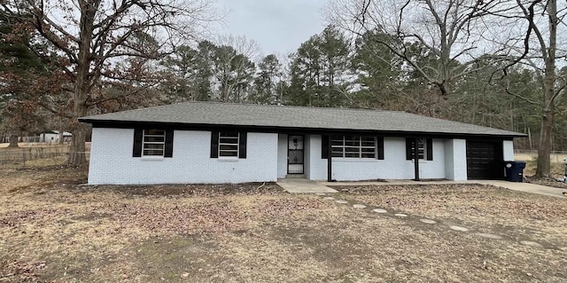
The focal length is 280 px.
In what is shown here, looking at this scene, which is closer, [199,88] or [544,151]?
[544,151]

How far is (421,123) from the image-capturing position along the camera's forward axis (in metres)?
13.5

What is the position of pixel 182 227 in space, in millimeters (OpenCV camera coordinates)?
(-1815, 1551, 5082)

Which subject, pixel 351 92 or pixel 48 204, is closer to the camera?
pixel 48 204

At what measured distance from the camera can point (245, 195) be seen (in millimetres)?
8406

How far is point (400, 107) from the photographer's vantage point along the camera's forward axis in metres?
23.5

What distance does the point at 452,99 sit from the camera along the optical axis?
21562 mm

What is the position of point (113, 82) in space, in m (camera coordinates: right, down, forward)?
(-9.85, -3.45, 16.34)

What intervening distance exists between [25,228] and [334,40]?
27.9 m

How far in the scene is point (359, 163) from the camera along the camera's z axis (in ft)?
40.2

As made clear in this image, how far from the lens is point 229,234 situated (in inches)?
186

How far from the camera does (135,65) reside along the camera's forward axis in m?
16.1

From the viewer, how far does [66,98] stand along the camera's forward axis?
22.1m

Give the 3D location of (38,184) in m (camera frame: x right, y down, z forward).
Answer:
(-8.19, 1.45, 9.41)

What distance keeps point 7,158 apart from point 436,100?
27932 millimetres

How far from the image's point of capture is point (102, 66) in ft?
49.5

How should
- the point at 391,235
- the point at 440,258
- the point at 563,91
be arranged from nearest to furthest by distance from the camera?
1. the point at 440,258
2. the point at 391,235
3. the point at 563,91

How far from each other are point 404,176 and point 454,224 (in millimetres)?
7254

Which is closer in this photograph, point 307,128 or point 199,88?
point 307,128

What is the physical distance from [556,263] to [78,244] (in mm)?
6625

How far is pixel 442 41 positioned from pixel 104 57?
875 inches

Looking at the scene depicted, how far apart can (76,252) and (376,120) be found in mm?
12447

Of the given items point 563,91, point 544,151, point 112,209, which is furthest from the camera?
point 563,91
